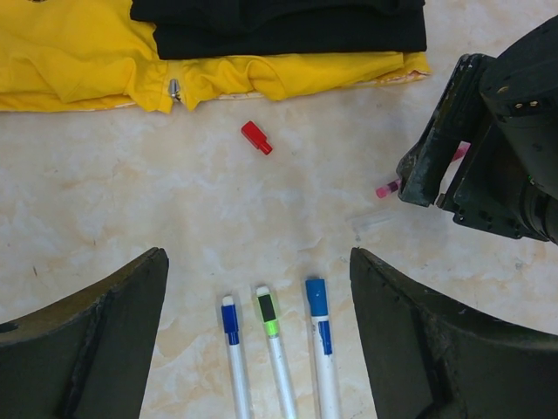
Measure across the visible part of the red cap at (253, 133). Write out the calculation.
Real span: about 3.4 cm
Endpoints: (244, 125), (270, 150)
Apparent span = sqrt((270 - 244)^2 + (150 - 125)^2) = 36 px
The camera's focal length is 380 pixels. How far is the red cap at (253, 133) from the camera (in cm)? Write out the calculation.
Depth = focal length * real span / apparent span = 380 * 3.4 / 36 = 35.9 cm
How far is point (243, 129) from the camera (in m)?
0.350
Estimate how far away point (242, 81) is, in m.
0.339
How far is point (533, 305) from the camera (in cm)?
34.3
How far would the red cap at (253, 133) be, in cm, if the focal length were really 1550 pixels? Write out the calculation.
Depth = focal length * real span / apparent span = 1550 * 3.4 / 36 = 146.4 cm
